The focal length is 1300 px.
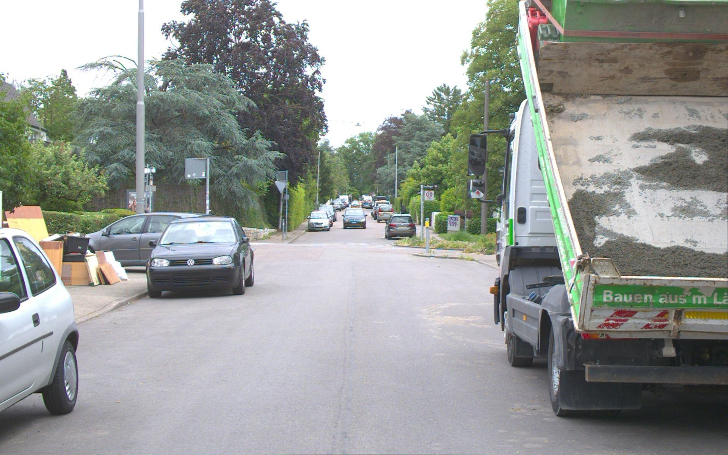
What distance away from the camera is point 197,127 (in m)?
71.2

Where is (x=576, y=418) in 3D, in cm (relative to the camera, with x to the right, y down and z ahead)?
(155, 140, 935)

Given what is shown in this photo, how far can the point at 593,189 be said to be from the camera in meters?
9.42

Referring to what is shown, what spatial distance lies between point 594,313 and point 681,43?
3302mm

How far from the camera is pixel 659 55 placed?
33.9 feet

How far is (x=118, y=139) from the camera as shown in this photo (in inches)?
2736

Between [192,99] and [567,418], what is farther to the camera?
[192,99]

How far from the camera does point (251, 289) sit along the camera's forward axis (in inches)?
908

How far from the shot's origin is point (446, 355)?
1365 cm

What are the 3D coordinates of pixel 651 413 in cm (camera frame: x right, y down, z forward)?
(206, 135, 924)

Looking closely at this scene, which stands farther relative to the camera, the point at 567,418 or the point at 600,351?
the point at 567,418

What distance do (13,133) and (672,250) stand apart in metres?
15.9

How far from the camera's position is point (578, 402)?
8.95 metres

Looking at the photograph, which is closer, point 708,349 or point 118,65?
point 708,349

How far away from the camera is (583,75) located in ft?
34.3

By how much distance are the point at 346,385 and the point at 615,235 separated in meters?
3.26

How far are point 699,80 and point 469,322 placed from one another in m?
7.73

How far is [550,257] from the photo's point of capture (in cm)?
1229

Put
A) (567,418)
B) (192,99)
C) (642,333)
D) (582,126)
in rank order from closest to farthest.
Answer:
1. (642,333)
2. (567,418)
3. (582,126)
4. (192,99)

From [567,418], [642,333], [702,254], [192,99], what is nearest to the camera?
[642,333]

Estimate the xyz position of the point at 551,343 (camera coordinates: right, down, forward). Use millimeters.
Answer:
(1453, 917, 9971)

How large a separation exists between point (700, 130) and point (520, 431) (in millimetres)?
2888

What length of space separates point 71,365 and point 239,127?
63411 mm
